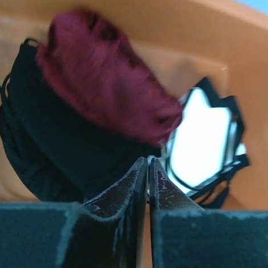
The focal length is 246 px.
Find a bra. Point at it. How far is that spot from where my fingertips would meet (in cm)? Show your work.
Where the fingertips would meet: pixel (149, 162), depth ≈ 14.9 cm
Bra: pixel (90, 87), depth ≈ 22.2 cm
Ahead = object depth - fingertip depth = 22.2 - 14.9 = 7.3 cm
Right of the fingertips ≈ -5.6 cm
Down from the fingertips ≈ -5.9 cm
Distance = sqrt(ahead^2 + right^2 + down^2) = sqrt(7.3^2 + (-5.6)^2 + (-5.9)^2) = 10.9 cm
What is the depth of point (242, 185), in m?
0.360
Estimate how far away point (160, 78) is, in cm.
32.7
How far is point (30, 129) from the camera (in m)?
0.224
